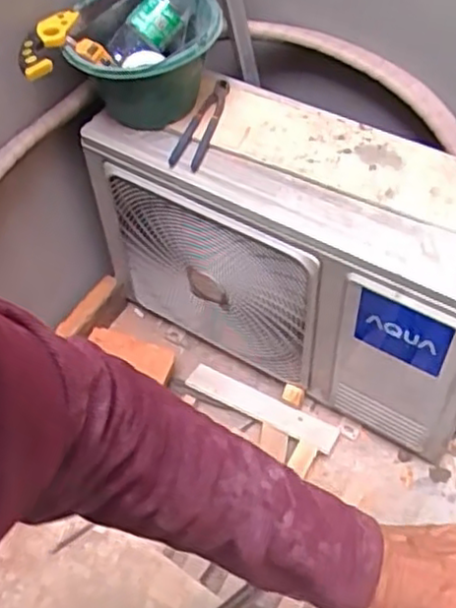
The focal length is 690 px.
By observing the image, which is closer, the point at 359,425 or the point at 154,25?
the point at 154,25

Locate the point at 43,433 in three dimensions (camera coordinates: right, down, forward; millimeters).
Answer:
(-83, 57, 315)

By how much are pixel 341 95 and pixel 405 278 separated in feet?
1.415

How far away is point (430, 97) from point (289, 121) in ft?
0.975

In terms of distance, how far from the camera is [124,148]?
116.0cm

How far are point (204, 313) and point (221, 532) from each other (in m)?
1.023

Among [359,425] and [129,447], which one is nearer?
[129,447]

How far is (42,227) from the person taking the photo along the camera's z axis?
123.5 cm

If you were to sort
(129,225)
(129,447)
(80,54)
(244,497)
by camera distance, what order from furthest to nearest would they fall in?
(129,225) → (80,54) → (244,497) → (129,447)

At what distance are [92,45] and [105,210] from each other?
39.3 cm

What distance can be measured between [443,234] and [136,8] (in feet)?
1.993

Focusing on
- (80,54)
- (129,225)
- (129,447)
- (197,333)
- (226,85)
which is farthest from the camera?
(197,333)

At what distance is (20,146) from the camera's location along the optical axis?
1.121 meters

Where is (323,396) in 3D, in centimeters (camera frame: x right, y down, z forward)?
(19.4, 18.7, 145.1)

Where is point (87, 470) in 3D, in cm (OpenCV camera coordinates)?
(-7.4, 8.6, 37.1)

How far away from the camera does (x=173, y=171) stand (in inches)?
44.66

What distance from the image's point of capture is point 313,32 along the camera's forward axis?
125.8cm

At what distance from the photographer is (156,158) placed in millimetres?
1142

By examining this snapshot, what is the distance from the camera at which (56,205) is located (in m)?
1.238

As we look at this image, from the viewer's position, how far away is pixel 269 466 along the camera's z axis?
462 mm

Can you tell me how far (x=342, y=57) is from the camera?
1.258m

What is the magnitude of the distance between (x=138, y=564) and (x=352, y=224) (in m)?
0.704

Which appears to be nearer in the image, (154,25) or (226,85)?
(154,25)
